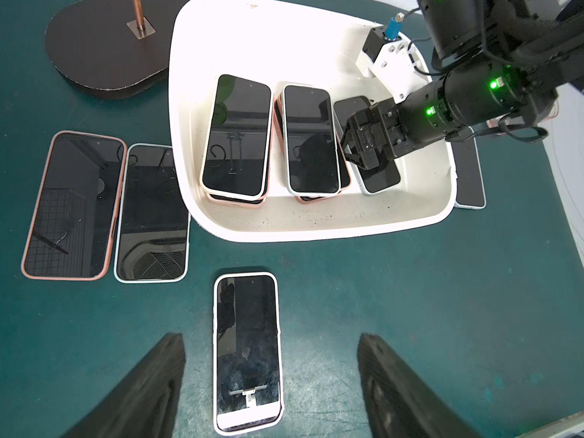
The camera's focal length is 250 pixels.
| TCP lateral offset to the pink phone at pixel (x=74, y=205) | 21.4 cm left |
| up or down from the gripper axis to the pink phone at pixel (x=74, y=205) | down |
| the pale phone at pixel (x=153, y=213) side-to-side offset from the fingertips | 13.7 cm left |
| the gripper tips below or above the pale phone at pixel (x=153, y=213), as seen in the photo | below |
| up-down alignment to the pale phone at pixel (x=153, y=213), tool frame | 4.9 cm down |
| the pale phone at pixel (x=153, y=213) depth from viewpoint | 28.9 cm |
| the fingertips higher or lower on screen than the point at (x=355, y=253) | lower |
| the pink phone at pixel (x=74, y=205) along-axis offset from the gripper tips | 18.0 cm |
